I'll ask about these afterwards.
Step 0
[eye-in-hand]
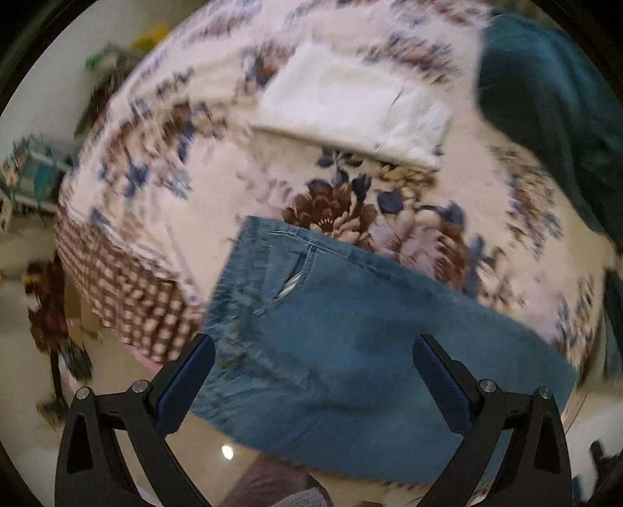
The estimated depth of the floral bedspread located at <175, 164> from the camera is 383 mm.
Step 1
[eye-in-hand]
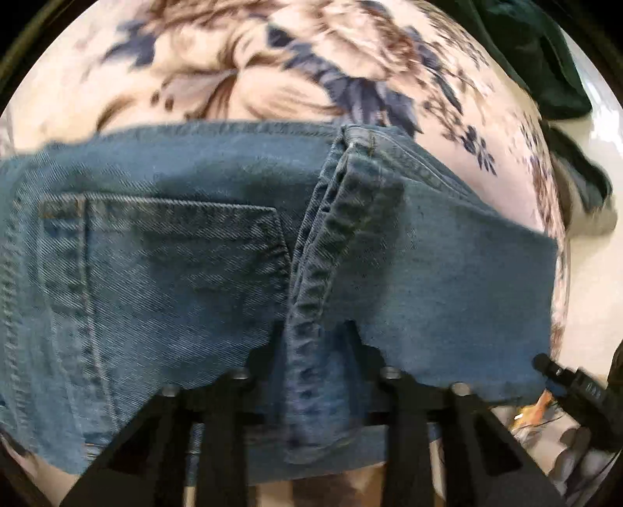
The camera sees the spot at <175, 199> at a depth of 90 mm.
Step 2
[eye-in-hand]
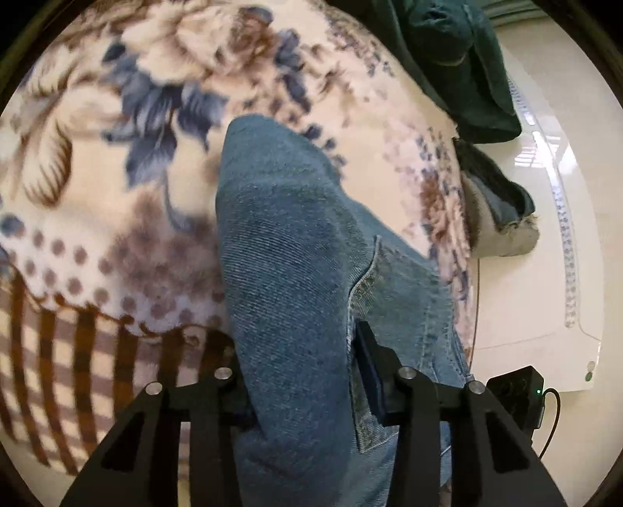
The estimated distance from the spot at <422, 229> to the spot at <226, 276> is 323 mm.
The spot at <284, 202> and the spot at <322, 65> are 281 mm apart.
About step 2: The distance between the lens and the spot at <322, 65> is 234 mm.
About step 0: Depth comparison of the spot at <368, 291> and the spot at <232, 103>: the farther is the spot at <232, 103>.
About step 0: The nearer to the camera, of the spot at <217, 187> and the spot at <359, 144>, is the spot at <359, 144>.
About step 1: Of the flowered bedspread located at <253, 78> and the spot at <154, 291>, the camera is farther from the flowered bedspread located at <253, 78>.
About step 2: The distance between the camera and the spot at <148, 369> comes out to 109 mm.
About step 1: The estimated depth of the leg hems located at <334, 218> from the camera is 105 mm.
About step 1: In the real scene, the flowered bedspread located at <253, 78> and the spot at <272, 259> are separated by 118 mm, point to point.
